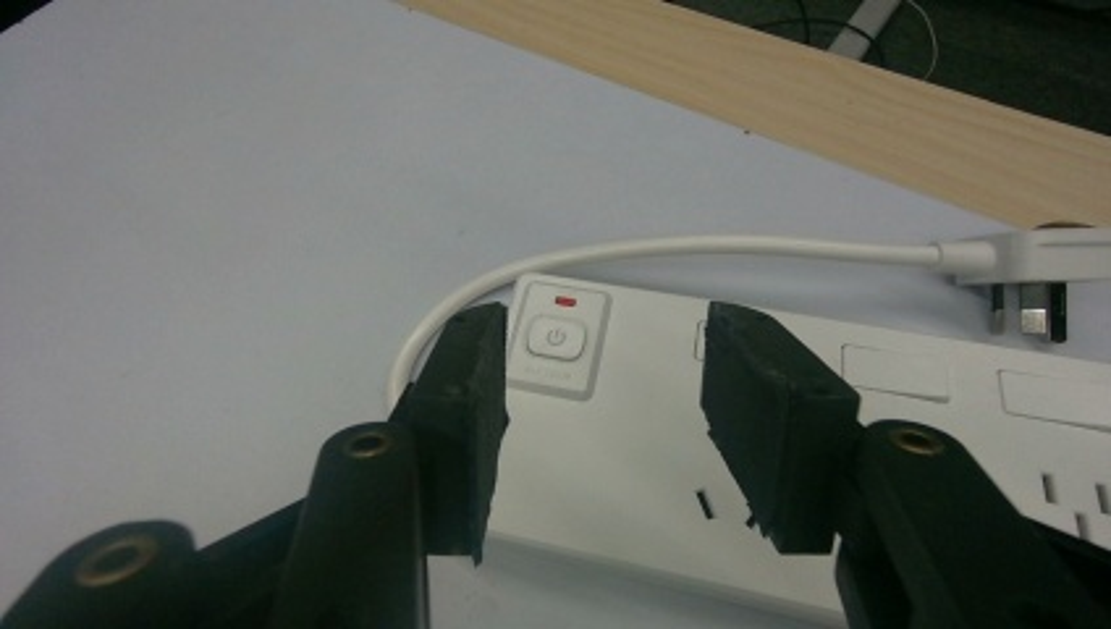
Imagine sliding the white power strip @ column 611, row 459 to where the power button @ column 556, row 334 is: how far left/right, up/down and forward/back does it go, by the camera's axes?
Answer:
0.016 m to the left, 0.035 m up, 0.018 m forward
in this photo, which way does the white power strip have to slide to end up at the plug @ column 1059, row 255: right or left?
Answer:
right
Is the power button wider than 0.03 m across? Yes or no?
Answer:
no
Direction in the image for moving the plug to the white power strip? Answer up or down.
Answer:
down
